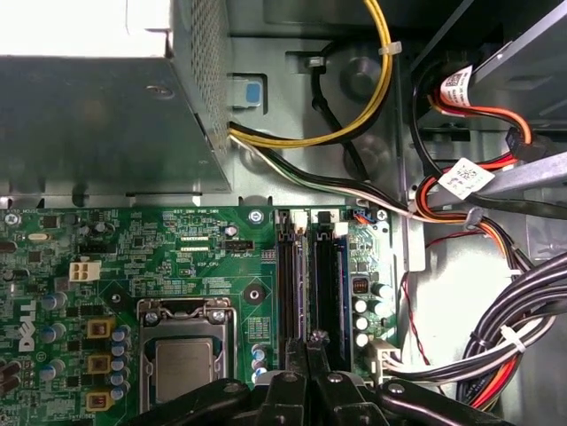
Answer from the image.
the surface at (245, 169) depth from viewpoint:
21.2 centimeters.
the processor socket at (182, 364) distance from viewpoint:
18.5 centimeters.
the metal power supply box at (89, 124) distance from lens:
9.0 centimeters.
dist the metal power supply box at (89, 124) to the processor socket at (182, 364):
13.8 centimeters.
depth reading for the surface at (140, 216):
19.6 centimeters.
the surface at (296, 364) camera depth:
11.9 centimeters.
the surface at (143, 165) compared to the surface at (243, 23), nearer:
The surface at (143, 165).
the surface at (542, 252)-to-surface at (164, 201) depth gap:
4.0 centimeters.
